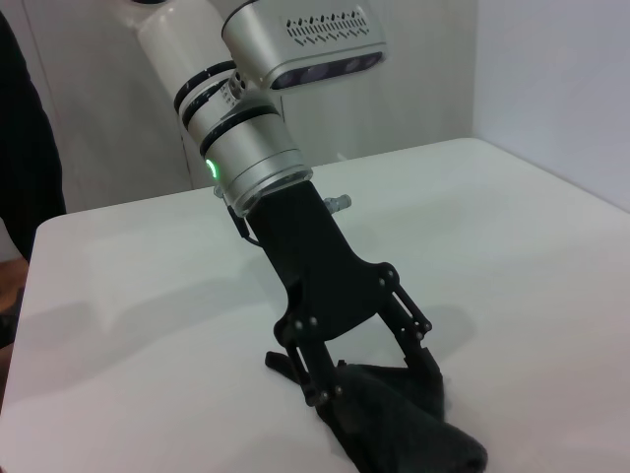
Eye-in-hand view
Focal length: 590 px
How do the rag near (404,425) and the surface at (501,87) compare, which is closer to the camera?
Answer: It looks like the rag near (404,425) is nearer.
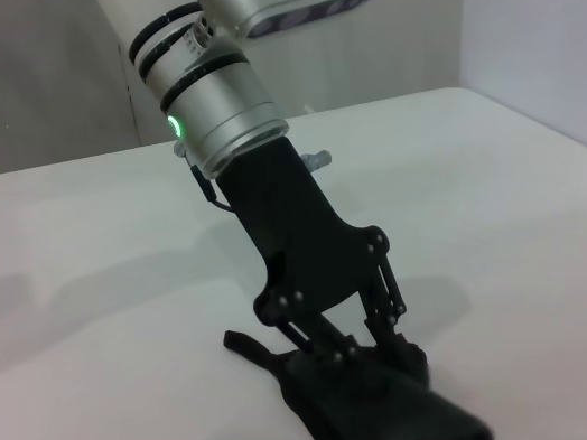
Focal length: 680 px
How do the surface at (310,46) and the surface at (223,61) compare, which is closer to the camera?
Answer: It looks like the surface at (223,61) is nearer.
